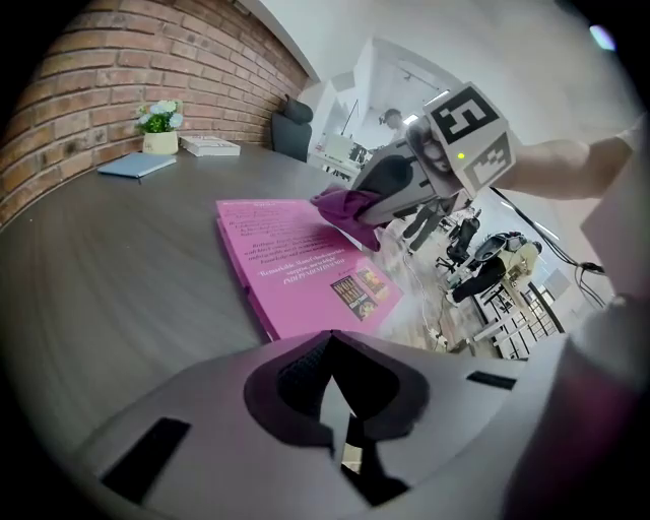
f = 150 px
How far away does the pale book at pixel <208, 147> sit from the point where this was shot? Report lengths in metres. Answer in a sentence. The distance between the lens and the pale book at pixel <208, 147> is 0.374 m.
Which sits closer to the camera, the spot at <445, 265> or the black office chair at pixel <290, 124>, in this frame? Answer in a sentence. For the spot at <445, 265> versus the black office chair at pixel <290, 124>, closer to the camera is the black office chair at pixel <290, 124>.
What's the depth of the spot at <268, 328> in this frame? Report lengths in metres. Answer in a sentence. From the viewpoint of this photo, the spot at <268, 328> is 0.121 m away.
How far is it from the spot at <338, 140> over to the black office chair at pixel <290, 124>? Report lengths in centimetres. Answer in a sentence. The distance separating the spot at <338, 140> and the black office chair at pixel <290, 124> is roughly 64.5 cm.
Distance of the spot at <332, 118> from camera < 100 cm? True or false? False.
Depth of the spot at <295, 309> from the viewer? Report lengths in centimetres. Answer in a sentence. The spot at <295, 309> appears at a camera distance of 11.8 cm.
